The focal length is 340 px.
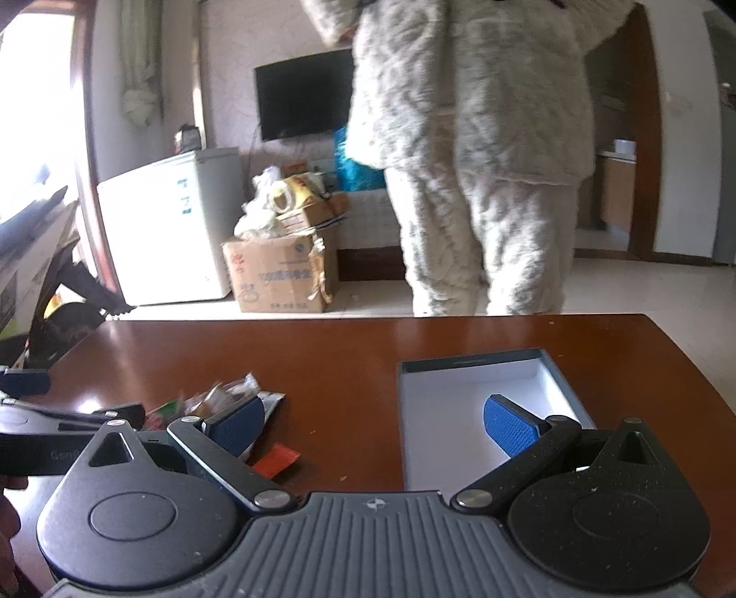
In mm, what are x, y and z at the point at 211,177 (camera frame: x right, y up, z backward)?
(-935, 769, -1652)

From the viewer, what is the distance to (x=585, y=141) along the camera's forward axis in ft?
1.480

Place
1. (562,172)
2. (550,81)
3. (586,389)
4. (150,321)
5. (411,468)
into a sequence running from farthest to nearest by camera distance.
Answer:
(150,321)
(562,172)
(550,81)
(586,389)
(411,468)

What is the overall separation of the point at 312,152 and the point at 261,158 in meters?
0.372

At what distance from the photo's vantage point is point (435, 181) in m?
0.632

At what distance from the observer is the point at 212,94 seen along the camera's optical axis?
1.845 meters

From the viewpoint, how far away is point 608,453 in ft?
0.200

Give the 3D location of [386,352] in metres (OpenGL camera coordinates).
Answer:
(0.013, -0.054, -0.473)

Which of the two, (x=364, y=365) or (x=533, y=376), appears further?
(x=364, y=365)

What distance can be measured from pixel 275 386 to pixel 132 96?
262.1cm

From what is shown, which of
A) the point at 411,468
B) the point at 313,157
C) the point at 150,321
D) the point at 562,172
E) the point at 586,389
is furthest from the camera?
the point at 313,157

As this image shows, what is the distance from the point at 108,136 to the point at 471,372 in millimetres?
2666

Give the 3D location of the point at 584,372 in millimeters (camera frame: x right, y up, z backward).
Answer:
(270, -76, -378)

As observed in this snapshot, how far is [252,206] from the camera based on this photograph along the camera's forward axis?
61.66 inches

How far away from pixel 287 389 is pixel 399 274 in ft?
4.999

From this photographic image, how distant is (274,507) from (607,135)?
390.9cm

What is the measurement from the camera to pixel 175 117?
6.293 ft

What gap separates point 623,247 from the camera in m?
2.267

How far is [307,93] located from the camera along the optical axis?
1.771 meters

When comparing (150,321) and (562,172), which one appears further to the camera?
(150,321)

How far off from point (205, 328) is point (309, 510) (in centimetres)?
61.1

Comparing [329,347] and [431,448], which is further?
[329,347]

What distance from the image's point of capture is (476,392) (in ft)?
1.215
